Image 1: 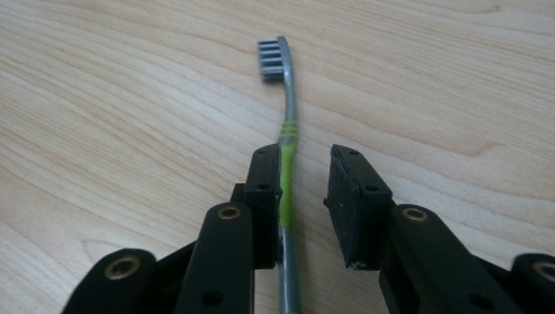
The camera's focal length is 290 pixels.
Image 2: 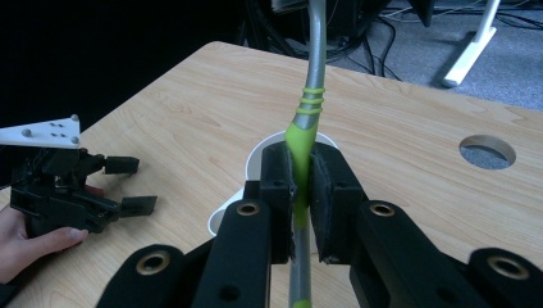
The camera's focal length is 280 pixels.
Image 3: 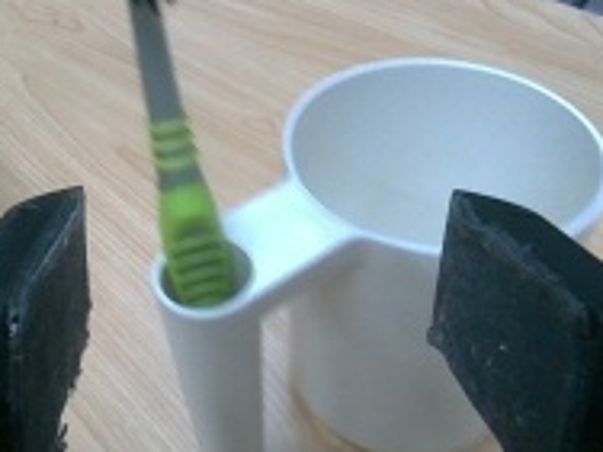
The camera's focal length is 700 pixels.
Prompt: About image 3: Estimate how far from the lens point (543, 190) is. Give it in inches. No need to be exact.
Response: about 8 inches

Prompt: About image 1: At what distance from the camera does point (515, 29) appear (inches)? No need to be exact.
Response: about 7 inches

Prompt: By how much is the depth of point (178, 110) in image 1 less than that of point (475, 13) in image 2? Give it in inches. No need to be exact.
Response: 55 inches

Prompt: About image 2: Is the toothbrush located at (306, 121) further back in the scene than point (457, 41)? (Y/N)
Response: N

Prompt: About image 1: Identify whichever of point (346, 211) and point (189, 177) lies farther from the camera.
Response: point (189, 177)

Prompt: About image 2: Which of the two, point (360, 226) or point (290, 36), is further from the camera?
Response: point (290, 36)

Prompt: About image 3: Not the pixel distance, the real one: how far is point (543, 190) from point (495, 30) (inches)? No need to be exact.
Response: about 9 inches

